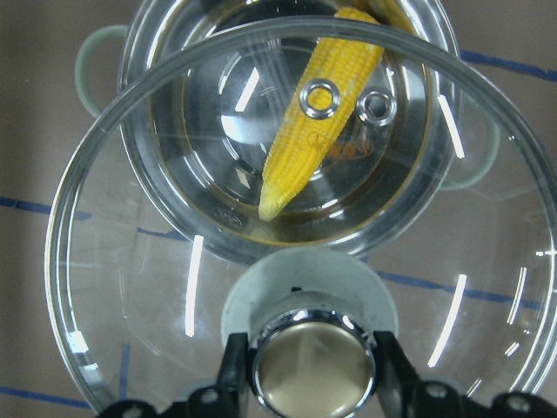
How far into the scene is the spot at pixel (261, 242), counting from the camera? [cm] -> Close to 32.6 cm.
Say which is more distant from the camera: the spot at pixel (482, 354) or the spot at pixel (250, 35). -> I think the spot at pixel (482, 354).
Is the gap between the camera and the spot at pixel (79, 19) smaller than 70 cm? True or false? -> True.
which is nearer, the spot at pixel (308, 108) or the spot at pixel (2, 60) -> That's the spot at pixel (308, 108).
What distance separates the spot at pixel (250, 35) from the spot at pixel (185, 111)? [cm] -> I get 16.9 cm.
What distance separates the spot at pixel (185, 111) from the camera? [cm] -> It's about 33.5 cm away.
What is the Euclidean distance between the spot at pixel (482, 354) and the spot at pixel (79, 19)? [cm] -> About 56.7 cm apart.
